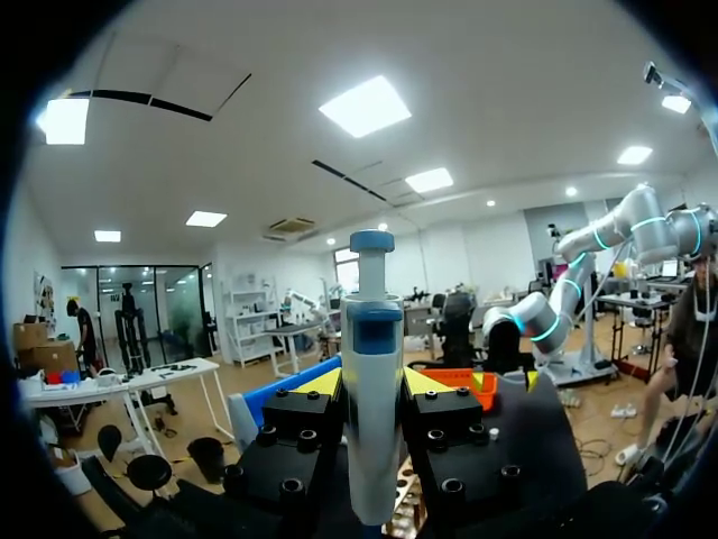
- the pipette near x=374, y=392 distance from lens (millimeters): 81
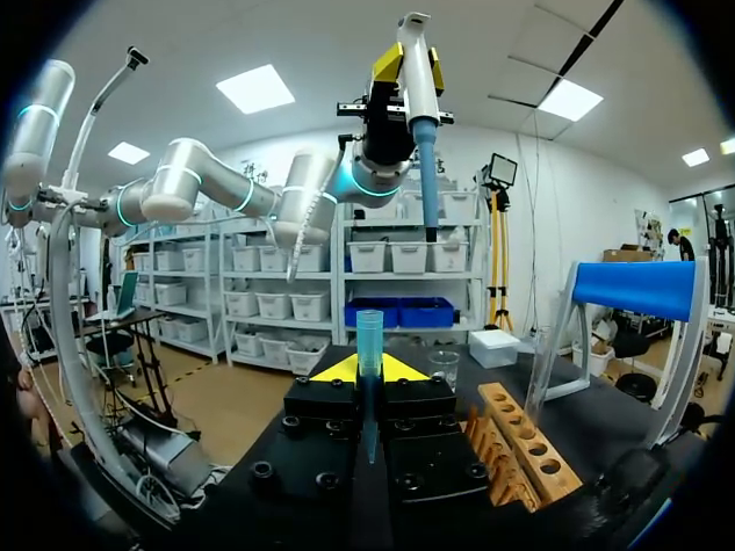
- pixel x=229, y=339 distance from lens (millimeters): 2144
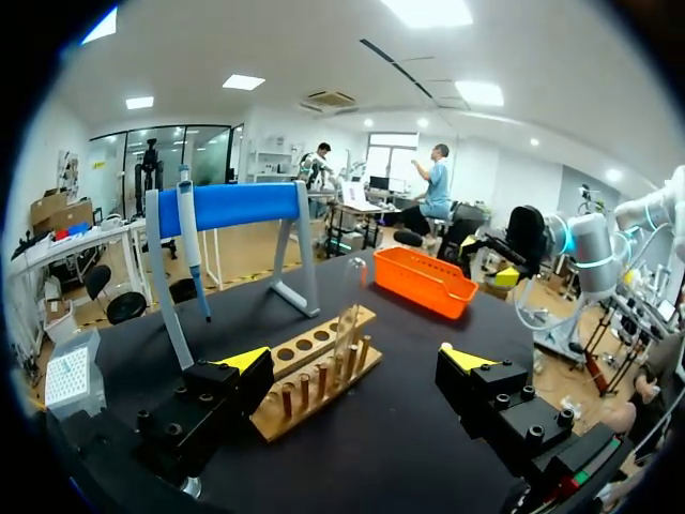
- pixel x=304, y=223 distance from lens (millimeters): 428
